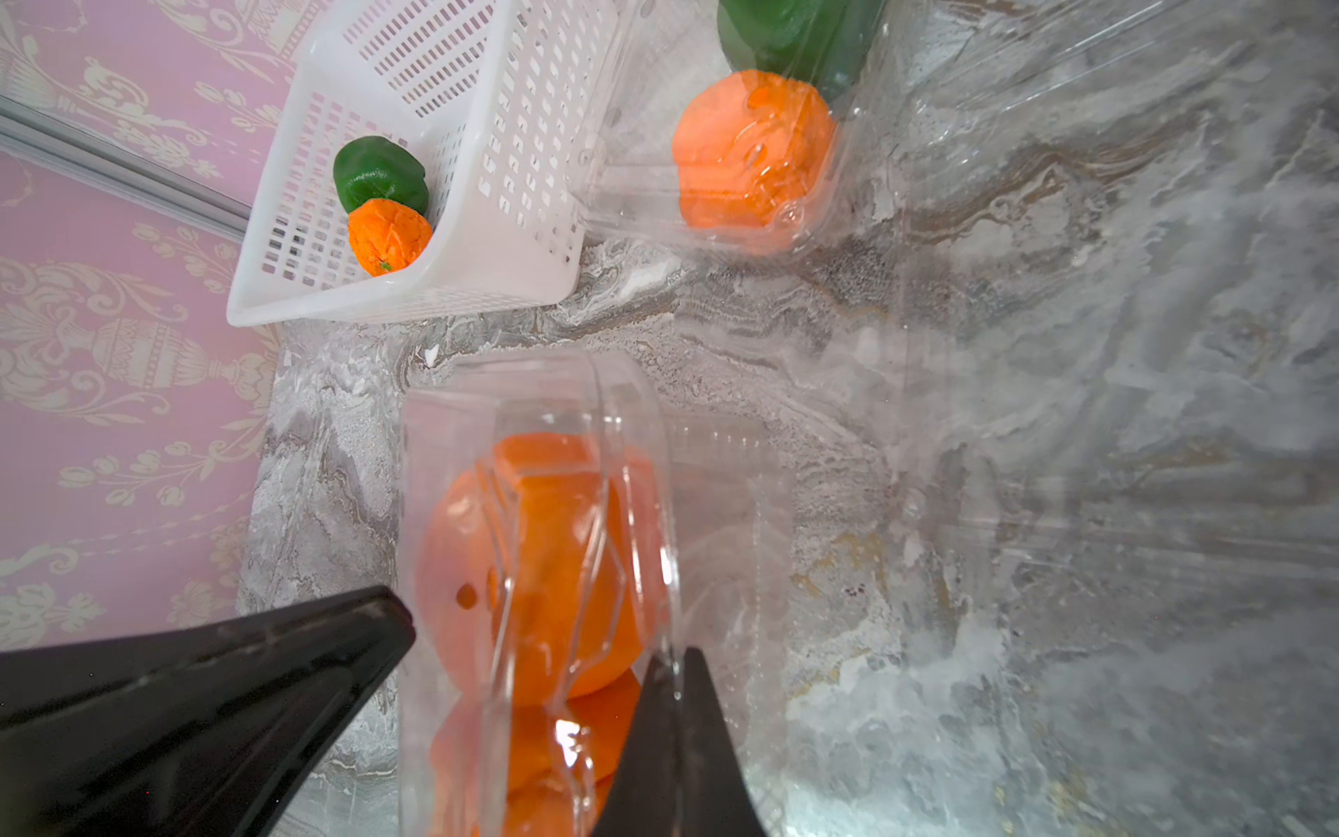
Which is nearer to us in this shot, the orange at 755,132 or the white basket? I'd say the orange.
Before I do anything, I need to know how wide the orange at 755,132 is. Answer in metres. My estimate is 0.064 m.
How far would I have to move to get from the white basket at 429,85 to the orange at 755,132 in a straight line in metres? It comes to 0.406 m.
